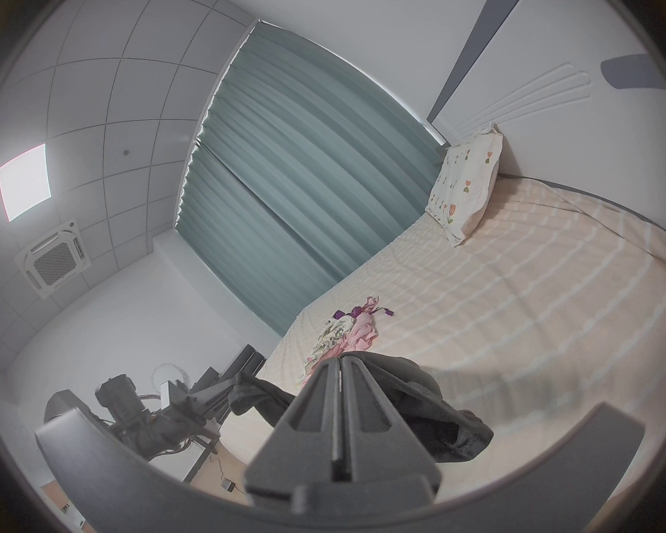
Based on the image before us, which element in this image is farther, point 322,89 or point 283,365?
point 322,89

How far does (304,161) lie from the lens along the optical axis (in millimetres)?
1618

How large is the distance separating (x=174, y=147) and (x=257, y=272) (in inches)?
77.55

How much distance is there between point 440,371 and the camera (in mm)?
334

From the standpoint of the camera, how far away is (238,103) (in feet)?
4.813

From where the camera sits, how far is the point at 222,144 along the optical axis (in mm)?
1751

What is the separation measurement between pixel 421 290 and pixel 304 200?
151.9 cm

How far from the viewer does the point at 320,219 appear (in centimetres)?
185.1

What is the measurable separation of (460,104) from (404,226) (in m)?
1.219

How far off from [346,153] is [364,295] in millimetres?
1227

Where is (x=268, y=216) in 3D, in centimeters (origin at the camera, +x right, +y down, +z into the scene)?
(-72.0, -55.3, 201.8)

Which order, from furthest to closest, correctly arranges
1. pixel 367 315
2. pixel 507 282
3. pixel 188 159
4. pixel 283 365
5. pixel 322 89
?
pixel 188 159 > pixel 322 89 > pixel 283 365 > pixel 367 315 > pixel 507 282

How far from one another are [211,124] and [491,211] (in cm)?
275.0

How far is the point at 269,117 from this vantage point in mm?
1485

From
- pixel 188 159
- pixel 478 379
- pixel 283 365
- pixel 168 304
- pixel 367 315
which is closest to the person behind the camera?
pixel 478 379

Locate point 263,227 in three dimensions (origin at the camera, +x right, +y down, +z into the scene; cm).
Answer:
(-81.2, -45.0, 211.4)

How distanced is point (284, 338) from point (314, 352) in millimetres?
1032

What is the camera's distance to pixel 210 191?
6.944 ft

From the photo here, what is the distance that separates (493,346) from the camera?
0.274 m

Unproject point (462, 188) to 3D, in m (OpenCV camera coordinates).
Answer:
(0.473, -0.281, 0.572)

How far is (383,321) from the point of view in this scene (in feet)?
2.207

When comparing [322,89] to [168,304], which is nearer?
[322,89]

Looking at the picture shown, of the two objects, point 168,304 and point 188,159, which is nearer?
point 188,159
